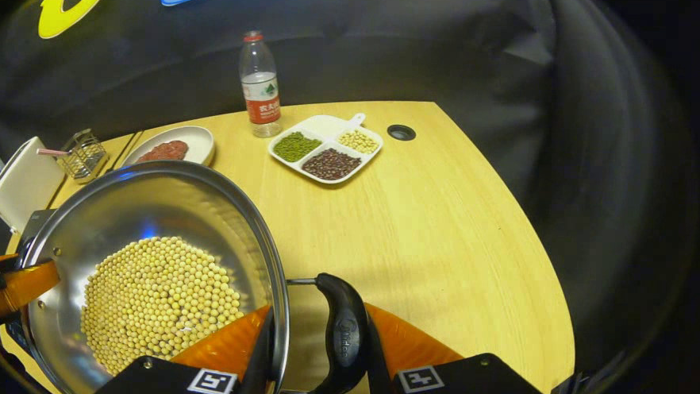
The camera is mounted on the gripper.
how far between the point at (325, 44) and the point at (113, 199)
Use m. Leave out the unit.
0.478

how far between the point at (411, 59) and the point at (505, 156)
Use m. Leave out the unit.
0.412

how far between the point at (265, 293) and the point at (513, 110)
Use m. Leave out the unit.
0.724

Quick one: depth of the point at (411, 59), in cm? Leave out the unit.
47.4

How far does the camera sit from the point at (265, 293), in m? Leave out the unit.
0.161

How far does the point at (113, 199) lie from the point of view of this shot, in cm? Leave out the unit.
17.0

